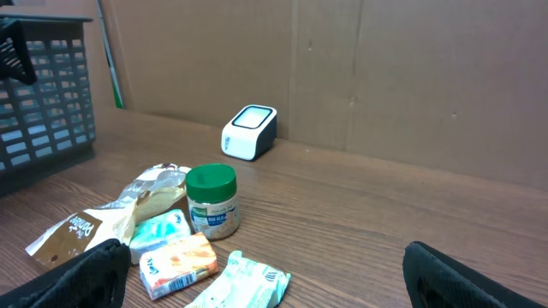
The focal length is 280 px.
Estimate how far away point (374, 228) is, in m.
0.394
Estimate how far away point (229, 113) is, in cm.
77.6
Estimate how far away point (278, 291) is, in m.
0.280
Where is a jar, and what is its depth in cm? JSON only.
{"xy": [211, 187], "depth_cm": 33.9}
